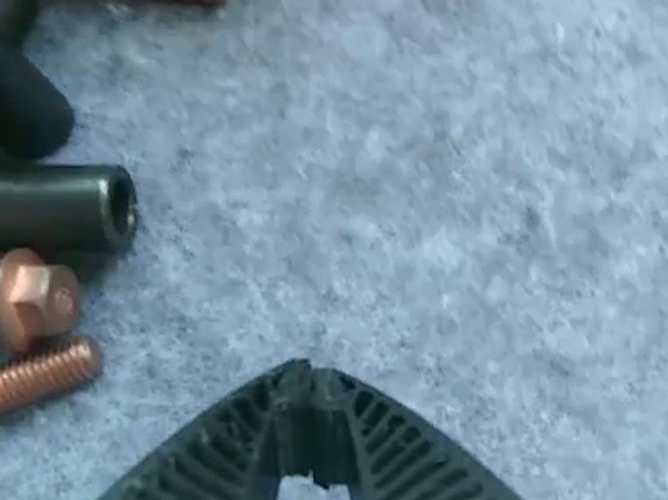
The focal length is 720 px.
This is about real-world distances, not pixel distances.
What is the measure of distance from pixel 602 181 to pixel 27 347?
11.5 cm

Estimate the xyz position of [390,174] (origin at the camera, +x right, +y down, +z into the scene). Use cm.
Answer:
(1.2, -1.5, 14.8)

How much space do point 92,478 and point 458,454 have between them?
0.077m

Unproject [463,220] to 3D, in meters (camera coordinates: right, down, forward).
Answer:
(0.026, -0.006, 0.144)

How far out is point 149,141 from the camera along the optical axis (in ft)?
0.511

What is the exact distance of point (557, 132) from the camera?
145mm

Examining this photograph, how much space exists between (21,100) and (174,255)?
4.1 cm

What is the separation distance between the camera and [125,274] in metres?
0.150

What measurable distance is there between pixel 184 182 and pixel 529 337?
0.077 m

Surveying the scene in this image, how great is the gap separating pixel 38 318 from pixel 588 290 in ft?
0.338

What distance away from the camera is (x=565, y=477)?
0.131 m

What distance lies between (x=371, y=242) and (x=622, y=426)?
0.059m

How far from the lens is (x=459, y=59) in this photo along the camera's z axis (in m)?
0.151

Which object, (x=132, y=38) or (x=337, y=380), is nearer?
(x=337, y=380)

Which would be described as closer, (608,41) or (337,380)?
(337,380)

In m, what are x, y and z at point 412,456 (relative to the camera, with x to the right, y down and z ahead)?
(0.011, 0.029, 0.100)

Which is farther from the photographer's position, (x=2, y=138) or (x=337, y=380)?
(x=2, y=138)

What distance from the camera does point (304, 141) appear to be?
0.497 feet

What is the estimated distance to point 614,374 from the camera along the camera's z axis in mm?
134

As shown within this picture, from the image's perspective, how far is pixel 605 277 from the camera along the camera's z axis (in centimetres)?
13.8

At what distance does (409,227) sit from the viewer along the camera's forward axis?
14.5cm
